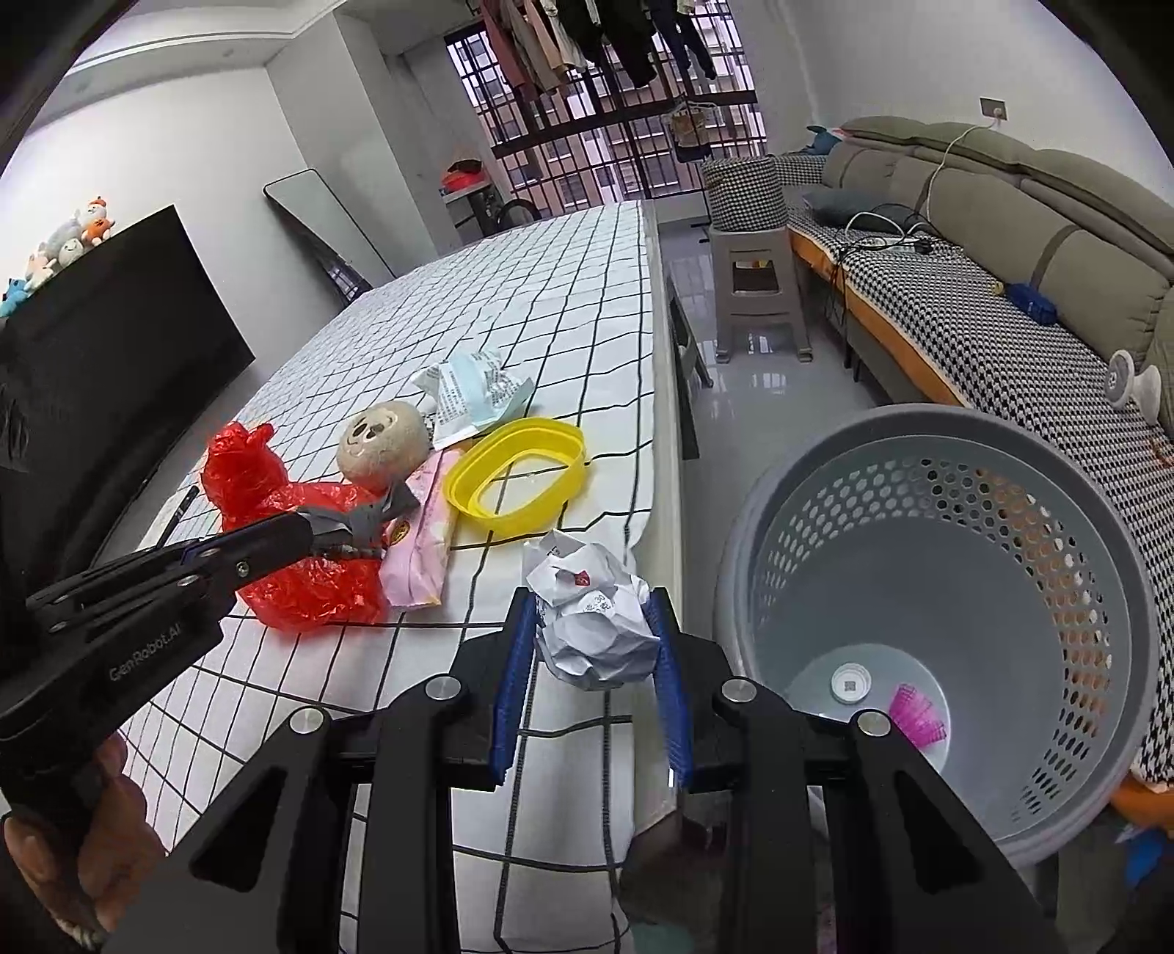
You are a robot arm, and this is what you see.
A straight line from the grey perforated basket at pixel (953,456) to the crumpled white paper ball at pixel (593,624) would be 0.271 m long.
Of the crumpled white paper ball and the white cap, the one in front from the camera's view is the crumpled white paper ball.
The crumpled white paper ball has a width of 0.028 m.
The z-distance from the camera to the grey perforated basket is 0.223 m.
